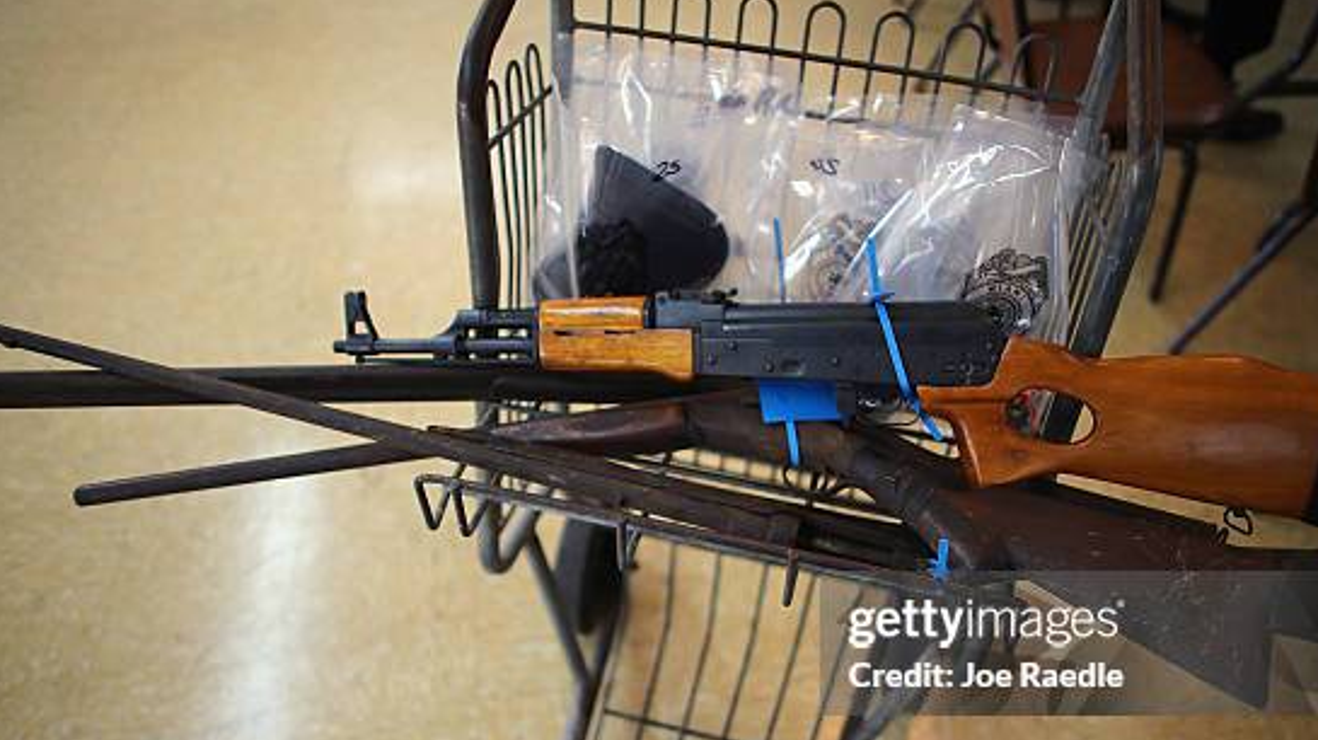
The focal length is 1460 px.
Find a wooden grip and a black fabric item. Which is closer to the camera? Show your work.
Wooden grip: pixel (1166, 426), depth ≈ 104.2 cm
Black fabric item: pixel (637, 238), depth ≈ 123.9 cm
Depths: 104.2 < 123.9
Closer: wooden grip
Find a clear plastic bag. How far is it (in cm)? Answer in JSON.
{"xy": [985, 221], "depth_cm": 122.2}
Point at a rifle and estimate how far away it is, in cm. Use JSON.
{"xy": [828, 538], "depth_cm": 106.7}
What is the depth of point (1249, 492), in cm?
105.4
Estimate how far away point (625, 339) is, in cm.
109.0
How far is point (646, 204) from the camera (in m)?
1.24
